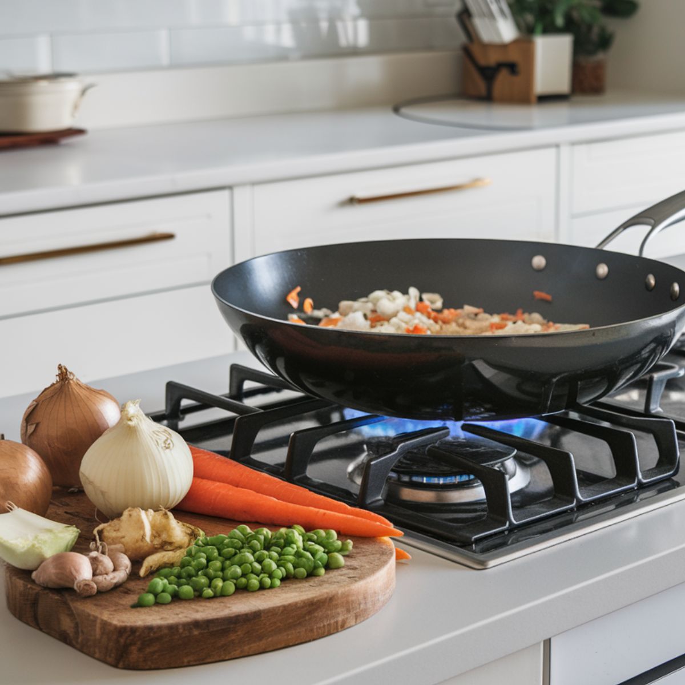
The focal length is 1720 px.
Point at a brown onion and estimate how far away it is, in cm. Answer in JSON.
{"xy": [68, 424], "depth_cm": 123.9}
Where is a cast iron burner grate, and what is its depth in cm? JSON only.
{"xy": [439, 451], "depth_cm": 123.6}
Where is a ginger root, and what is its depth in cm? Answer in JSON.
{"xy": [148, 535], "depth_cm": 111.5}
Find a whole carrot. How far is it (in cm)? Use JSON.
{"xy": [271, 510], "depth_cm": 116.8}
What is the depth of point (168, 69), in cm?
313.9
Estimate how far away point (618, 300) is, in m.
1.49
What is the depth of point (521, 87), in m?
3.49
